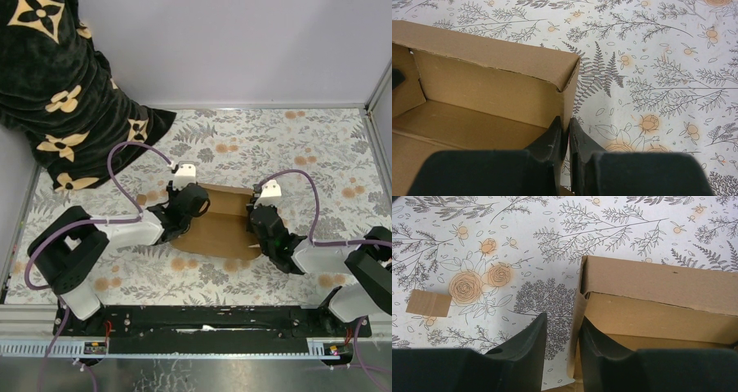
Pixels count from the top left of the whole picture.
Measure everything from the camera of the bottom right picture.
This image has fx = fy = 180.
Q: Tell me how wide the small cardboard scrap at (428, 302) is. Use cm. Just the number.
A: 2.4
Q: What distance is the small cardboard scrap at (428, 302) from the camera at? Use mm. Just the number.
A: 174
